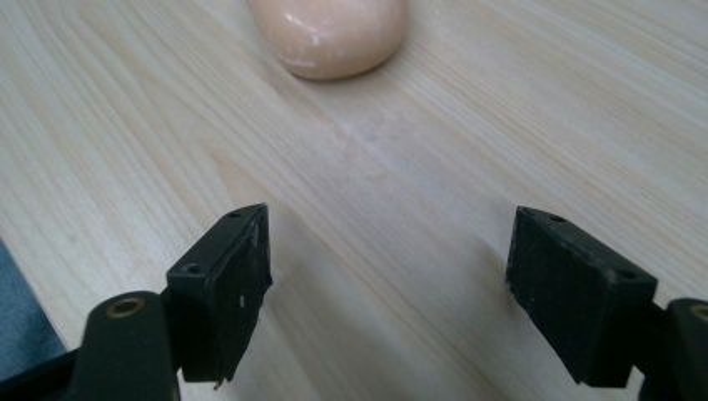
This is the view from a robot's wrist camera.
Given point [433, 323] and point [429, 139], return the one closer to the camera. Point [433, 323].
Given the soap seen at [334, 32] and point [536, 266], return the one closer to the camera. Point [536, 266].
Given point [308, 71] and point [548, 373], return the one closer to the camera. Point [548, 373].
Point [286, 197] is how far from the camera? Estimated at 120 mm.
